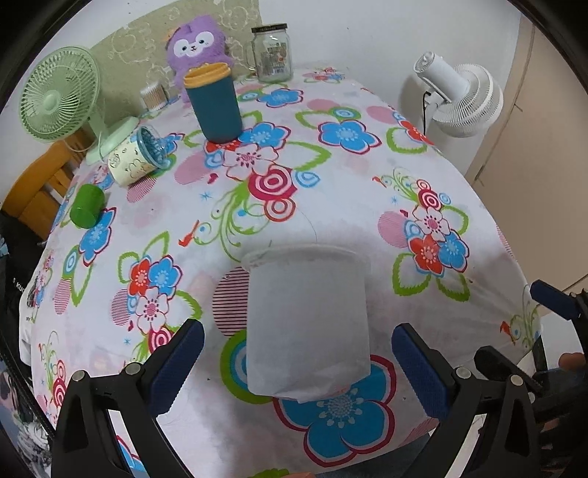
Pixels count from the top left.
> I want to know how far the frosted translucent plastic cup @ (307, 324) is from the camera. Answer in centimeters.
10.1 cm
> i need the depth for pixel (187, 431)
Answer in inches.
4.8 in
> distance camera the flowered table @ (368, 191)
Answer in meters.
0.211 m
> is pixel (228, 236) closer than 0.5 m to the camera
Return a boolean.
true
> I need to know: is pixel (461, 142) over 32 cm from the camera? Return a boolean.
true
